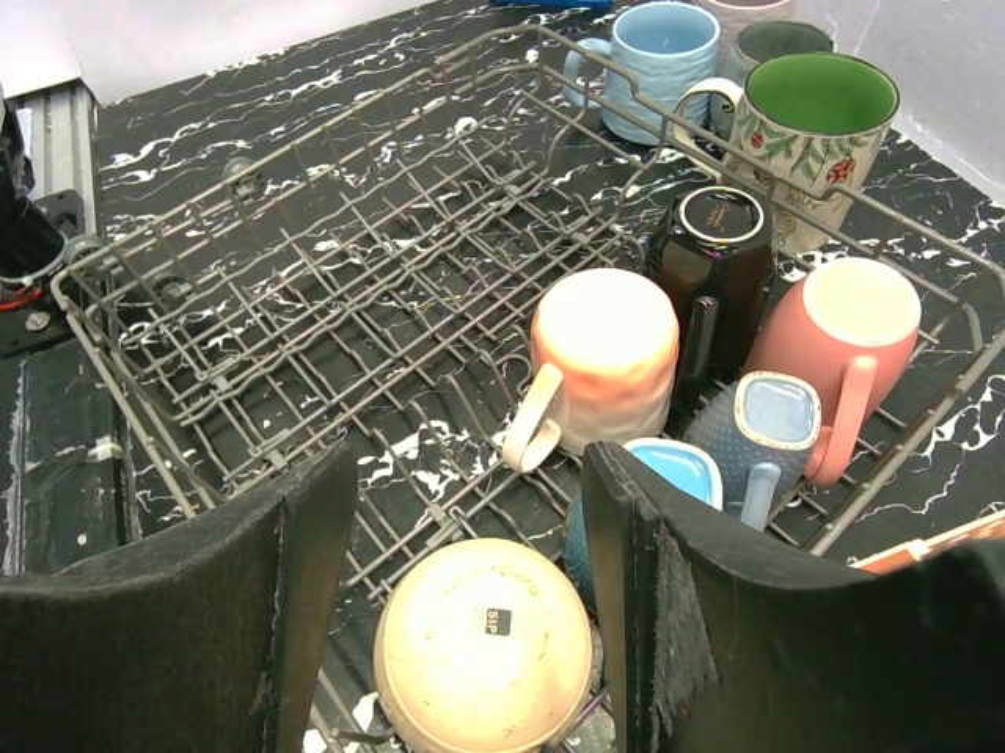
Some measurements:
Scanning the image left to right, which of the tan cup at (605, 333) or the green-lined mug at (814, 110) would the arm reach last? -> The green-lined mug
If the image is split into two equal columns numbered 0 and 1 from the right, which holds the dish rack at (347, 291), column 1 or column 0? -> Column 1
In a Ken Burns effect going from the tan cup at (605, 333) to the green-lined mug at (814, 110), does the view drift right or left? -> Right
Suppose the image were accidentally flipped top-to-bottom. On which side of centre would the dish rack at (347, 291) then be, right or left? -> Left
